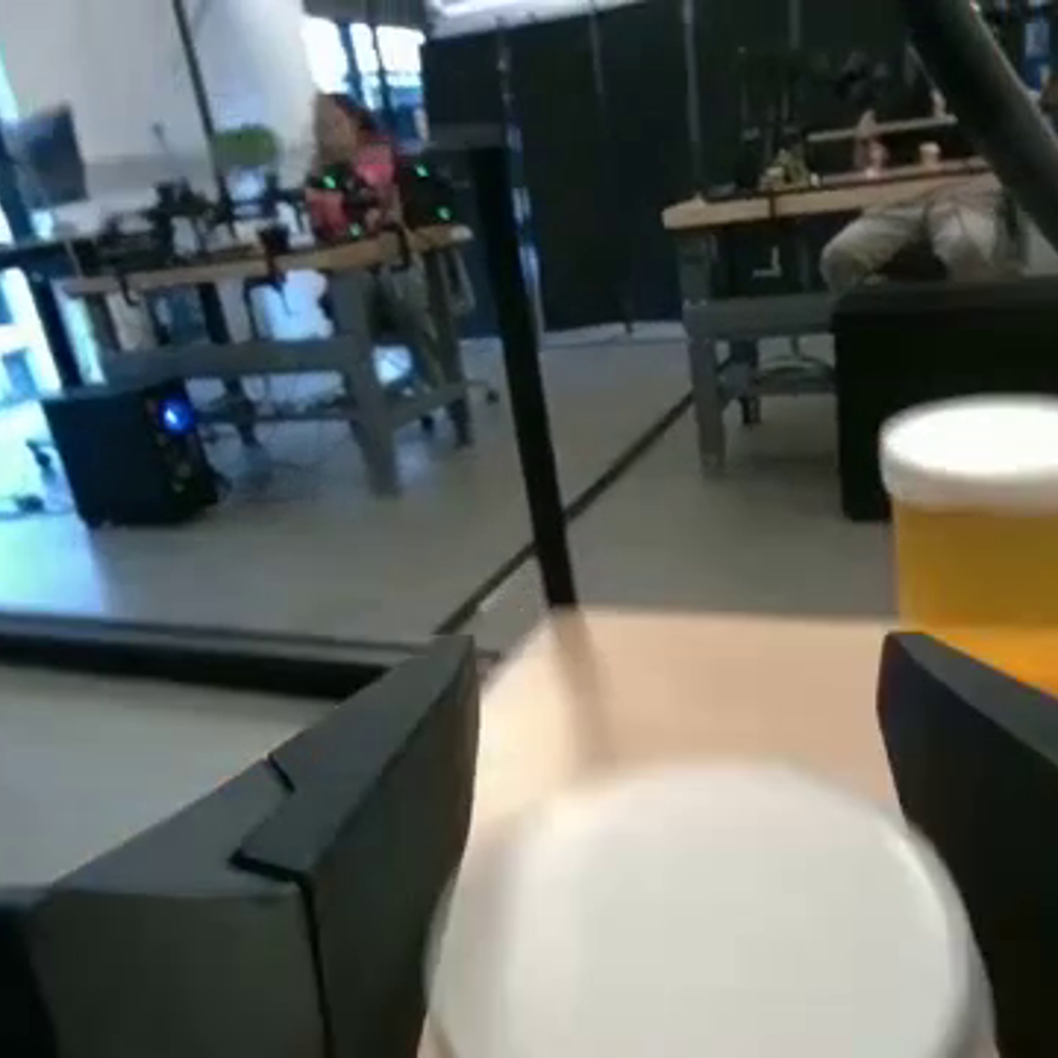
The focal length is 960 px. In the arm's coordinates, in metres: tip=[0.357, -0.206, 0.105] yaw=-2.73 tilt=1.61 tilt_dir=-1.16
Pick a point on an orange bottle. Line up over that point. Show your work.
Orange bottle: pixel (712, 900)
Where the gripper would land: below the image
Offset right in the image ≈ -0.003 m
Offset up in the image ≈ -0.036 m (measured in the arm's xy plane; from this camera angle, the point appears above the landing spot)
Image right, in the arm's axes = (cos(yaw), sin(yaw)) = (cos(-2.73), sin(-2.73)) = (-0.916, -0.400)
Image up, in the arm's axes = (-sin(yaw), cos(yaw)) = (0.400, -0.916)
Move = offset right · image right + offset up · image up = -0.003 · (-0.916, -0.400) + (-0.036) · (0.400, -0.916) = (-0.012, 0.034) m
New position = tip + move = (0.357, -0.206) + (-0.012, 0.034) = (0.345, -0.172) m
Distance to move = √((-0.012)² + 0.034²) = 0.036 m
Lined up before the move (within 0.02 m)? 0.036 ≥ 0.02, so no
